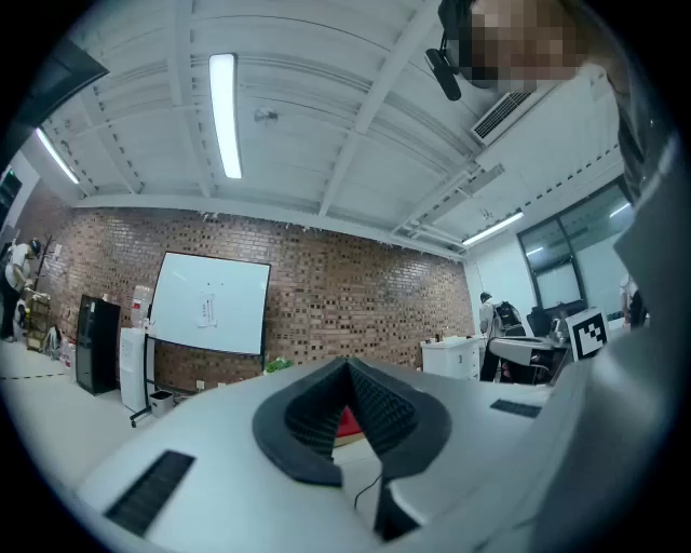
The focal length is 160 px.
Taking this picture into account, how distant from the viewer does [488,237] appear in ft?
12.56

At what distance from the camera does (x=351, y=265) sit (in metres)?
2.94

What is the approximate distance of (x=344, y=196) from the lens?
2957 mm

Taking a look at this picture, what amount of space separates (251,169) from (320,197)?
4.362 feet

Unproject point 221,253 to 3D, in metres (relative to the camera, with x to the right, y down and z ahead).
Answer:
(-1.903, -0.309, 2.140)

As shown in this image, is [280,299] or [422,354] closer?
[280,299]

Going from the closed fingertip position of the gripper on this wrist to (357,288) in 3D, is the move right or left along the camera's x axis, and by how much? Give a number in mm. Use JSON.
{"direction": "right", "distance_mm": 187}

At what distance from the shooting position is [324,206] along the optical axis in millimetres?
2892

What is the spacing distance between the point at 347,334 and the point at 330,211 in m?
2.47

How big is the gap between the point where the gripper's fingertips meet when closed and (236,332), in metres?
2.06

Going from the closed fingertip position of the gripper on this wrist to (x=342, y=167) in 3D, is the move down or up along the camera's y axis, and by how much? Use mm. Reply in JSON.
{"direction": "up", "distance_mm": 1575}

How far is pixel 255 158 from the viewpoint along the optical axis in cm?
202.7

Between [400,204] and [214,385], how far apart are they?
436.9 cm

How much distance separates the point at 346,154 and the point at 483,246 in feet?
15.46

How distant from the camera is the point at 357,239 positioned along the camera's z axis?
10.557 feet

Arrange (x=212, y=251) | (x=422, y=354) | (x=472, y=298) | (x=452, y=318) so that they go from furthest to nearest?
(x=472, y=298), (x=452, y=318), (x=422, y=354), (x=212, y=251)

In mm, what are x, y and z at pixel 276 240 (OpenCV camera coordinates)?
(-1150, -549, 2557)

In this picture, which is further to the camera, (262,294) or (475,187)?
(475,187)

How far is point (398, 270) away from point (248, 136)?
138.24 inches

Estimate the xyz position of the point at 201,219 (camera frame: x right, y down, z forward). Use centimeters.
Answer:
(-244.0, -90.4, 214.7)

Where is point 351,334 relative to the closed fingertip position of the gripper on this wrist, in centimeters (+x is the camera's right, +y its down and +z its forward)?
(6.8, 91.5, 240.2)

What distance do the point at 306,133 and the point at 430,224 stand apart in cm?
304.4

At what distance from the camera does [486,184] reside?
7.179 ft

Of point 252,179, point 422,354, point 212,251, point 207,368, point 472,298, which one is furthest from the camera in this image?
point 472,298

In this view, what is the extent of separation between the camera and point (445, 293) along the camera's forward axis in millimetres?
3774

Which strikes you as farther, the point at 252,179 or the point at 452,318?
the point at 452,318

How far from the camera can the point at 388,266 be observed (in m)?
3.28
